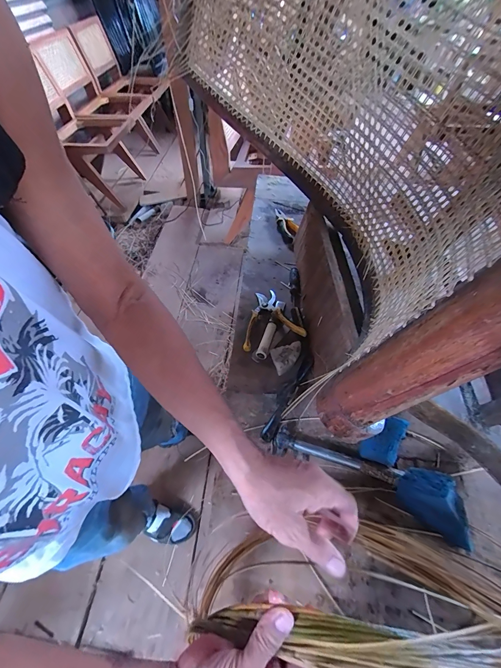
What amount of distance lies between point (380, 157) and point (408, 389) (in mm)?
490

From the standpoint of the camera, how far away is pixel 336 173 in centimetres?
66.3

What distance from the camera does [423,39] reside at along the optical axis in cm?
48.2

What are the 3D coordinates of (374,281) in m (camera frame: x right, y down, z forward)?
(0.235, -0.099, 0.559)

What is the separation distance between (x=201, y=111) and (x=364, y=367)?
2.167m

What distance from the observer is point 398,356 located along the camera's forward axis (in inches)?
11.08

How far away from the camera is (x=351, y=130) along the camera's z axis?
1.960 feet

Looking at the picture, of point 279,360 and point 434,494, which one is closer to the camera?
point 434,494

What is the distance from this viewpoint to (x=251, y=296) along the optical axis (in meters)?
0.750

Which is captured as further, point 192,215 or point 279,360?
point 192,215

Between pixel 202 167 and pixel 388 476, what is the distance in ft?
7.390

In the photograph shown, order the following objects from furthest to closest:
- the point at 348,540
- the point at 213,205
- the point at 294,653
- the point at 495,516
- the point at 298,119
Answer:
1. the point at 213,205
2. the point at 298,119
3. the point at 495,516
4. the point at 348,540
5. the point at 294,653

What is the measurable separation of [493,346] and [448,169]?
0.356 m

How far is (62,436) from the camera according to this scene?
29.7 centimetres

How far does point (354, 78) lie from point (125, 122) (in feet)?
7.489

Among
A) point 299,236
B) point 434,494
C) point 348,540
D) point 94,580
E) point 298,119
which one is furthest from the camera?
point 94,580

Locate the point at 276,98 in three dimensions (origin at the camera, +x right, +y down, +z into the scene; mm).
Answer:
(63, -562, 708)

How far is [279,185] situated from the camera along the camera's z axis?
106.4 cm

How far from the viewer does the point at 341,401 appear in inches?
13.61

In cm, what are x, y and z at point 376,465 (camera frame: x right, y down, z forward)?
(21.8, 22.7, 51.1)

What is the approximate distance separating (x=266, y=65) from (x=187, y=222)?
1560 mm

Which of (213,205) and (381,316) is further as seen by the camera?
(213,205)

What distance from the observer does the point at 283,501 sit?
0.290 meters
